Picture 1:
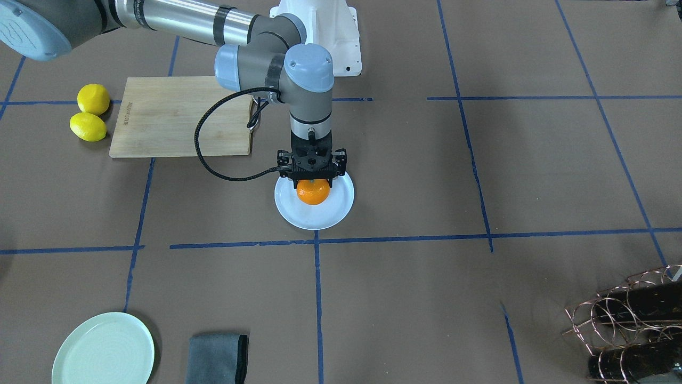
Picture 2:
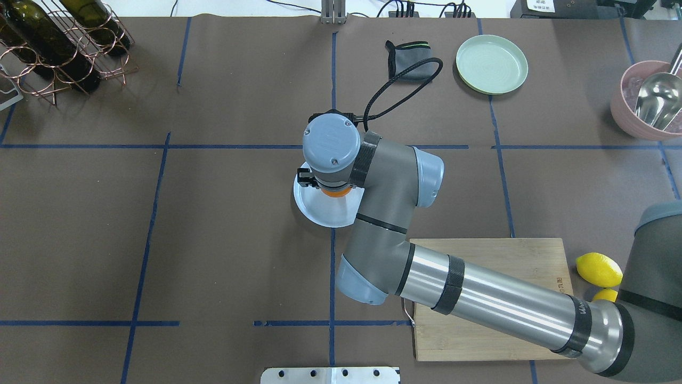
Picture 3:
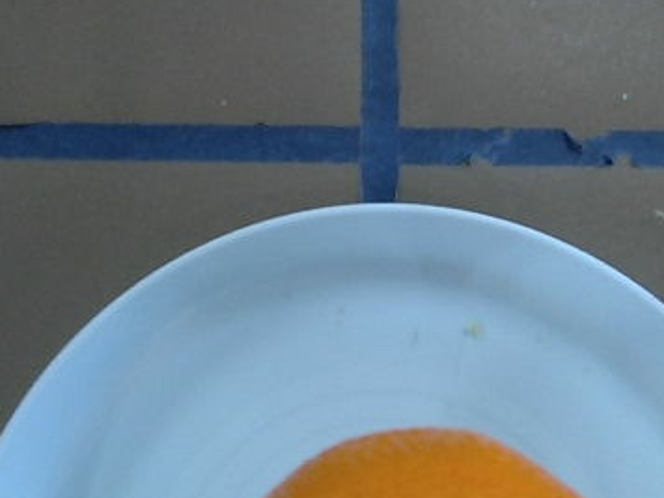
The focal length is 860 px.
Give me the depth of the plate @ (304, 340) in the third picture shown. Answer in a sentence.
Seen from the camera, the plate @ (304, 340) in the third picture shown lies at a depth of 8.0 inches.
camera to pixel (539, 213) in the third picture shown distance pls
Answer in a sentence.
The camera is separated from pixel (539, 213) in the third picture shown by 8.5 inches.
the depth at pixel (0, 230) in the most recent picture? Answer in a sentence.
The camera's distance to pixel (0, 230) in the most recent picture comes out to 8.4 inches.
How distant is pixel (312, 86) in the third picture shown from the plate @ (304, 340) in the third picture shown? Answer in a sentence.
A string stretched from the plate @ (304, 340) in the third picture shown to pixel (312, 86) in the third picture shown would measure 2.6 inches.
